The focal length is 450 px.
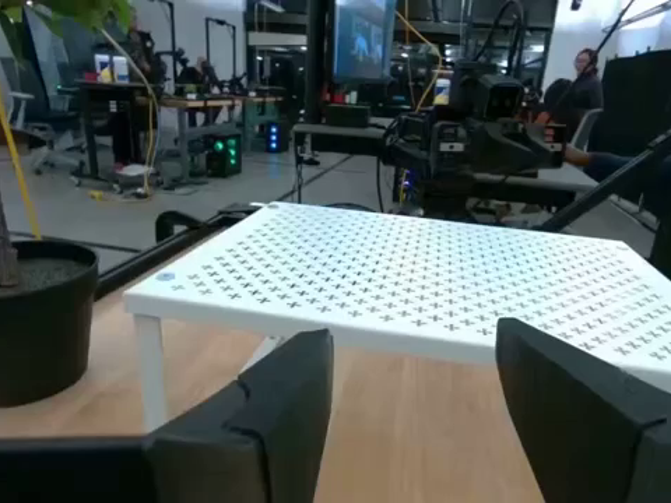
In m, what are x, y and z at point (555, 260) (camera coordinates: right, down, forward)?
(0.159, 0.007, 0.315)

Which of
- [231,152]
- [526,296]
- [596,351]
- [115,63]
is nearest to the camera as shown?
[596,351]

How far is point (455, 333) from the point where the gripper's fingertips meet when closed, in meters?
0.116

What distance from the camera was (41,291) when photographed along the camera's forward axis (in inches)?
12.98

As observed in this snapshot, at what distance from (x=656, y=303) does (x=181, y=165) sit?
12.189 ft

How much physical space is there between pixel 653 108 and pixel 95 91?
13.236 ft

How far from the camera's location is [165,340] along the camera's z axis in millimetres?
463

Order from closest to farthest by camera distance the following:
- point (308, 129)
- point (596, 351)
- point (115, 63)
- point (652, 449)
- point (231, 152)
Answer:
point (652, 449), point (596, 351), point (308, 129), point (115, 63), point (231, 152)

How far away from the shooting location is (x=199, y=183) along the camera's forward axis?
12.513 ft

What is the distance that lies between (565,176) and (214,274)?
43.29 inches

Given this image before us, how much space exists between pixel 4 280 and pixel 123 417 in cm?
13.9

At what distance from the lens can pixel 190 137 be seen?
11.801ft

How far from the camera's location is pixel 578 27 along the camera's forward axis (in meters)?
3.424

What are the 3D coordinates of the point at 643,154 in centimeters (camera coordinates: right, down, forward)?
(48.3, -15.3, 67.3)

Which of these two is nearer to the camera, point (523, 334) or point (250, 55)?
point (523, 334)

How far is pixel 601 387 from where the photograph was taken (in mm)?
66

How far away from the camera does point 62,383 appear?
1.247 ft

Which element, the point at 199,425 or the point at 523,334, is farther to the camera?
the point at 523,334

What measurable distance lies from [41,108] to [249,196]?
5.641 feet

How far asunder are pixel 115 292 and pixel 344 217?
0.321 meters

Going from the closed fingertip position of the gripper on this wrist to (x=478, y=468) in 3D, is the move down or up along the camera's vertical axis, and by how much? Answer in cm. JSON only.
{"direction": "down", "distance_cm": 13.4}

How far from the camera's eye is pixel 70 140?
3.994m

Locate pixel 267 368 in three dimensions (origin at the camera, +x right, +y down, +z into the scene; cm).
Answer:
(-1.2, 2.1, 8.1)

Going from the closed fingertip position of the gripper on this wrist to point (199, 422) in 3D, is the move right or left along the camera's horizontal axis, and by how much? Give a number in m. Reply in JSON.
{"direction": "left", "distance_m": 0.037}

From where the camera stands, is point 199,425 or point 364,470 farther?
point 364,470

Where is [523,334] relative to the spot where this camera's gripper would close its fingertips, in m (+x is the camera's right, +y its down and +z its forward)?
(0.021, -0.003, -0.017)

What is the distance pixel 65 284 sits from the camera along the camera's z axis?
344 millimetres
